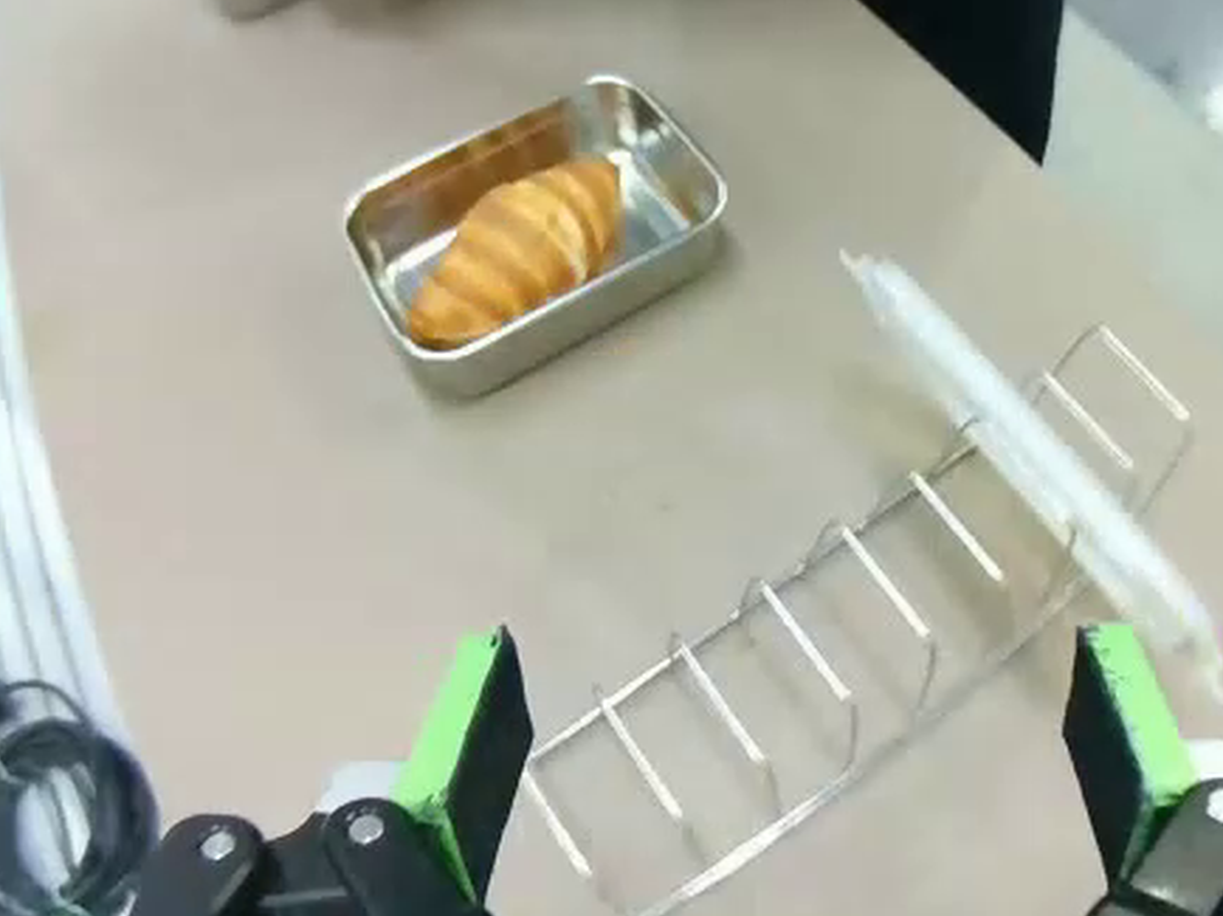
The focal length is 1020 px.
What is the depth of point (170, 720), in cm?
41.7
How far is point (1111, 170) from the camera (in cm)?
177.7
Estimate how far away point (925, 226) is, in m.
0.57
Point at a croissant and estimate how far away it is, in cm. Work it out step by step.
Pixel: (536, 238)
Opposite edges: (412, 303), (618, 192)
Apparent size = sqrt((618 - 412)^2 + (303 - 192)^2) = 234 px
True size: about 12.6 cm
Depth = focal length * true size / apparent size = 1020 * 12.6 / 234 = 54.9 cm
